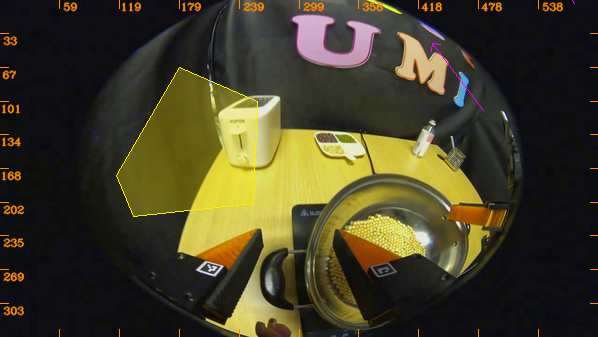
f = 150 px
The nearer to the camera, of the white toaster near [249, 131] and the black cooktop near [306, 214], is the black cooktop.
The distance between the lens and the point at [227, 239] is 223 millimetres.
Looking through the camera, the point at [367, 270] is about 71 millimetres away.
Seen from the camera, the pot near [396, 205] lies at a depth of 210 millimetres.
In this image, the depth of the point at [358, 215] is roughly 206 millimetres.
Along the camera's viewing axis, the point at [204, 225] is 234 millimetres out.
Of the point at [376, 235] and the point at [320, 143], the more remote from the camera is the point at [320, 143].
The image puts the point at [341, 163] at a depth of 423 millimetres.
